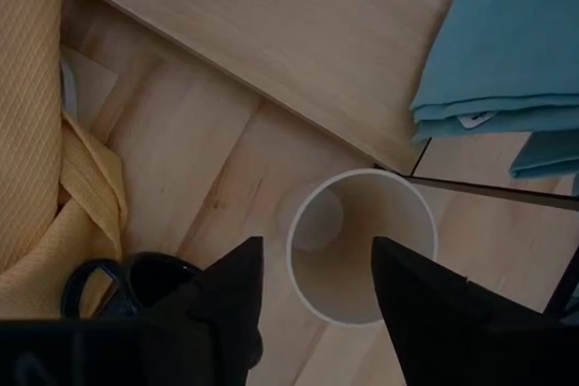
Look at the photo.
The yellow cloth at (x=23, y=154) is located 18.6 centimetres from the end effector's fingertips.
